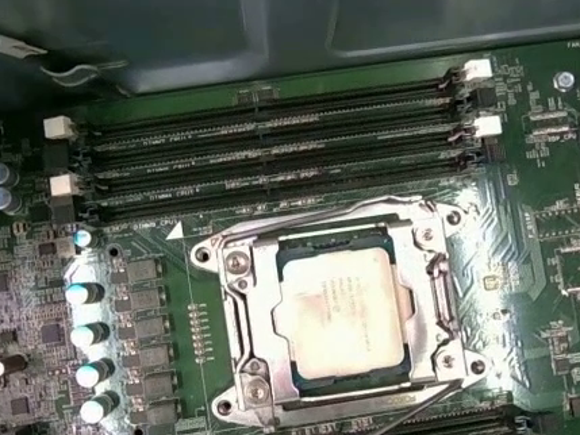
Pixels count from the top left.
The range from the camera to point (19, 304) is 19.4 cm.
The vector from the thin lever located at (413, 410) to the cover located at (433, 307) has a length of 3.8 cm.
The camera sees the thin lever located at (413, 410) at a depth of 19.0 cm.
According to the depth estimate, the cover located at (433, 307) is 19.1 cm from the camera.
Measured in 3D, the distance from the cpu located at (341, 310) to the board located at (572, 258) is 9.2 cm.
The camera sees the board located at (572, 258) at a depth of 20.0 cm.
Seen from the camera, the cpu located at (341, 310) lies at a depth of 18.8 cm.
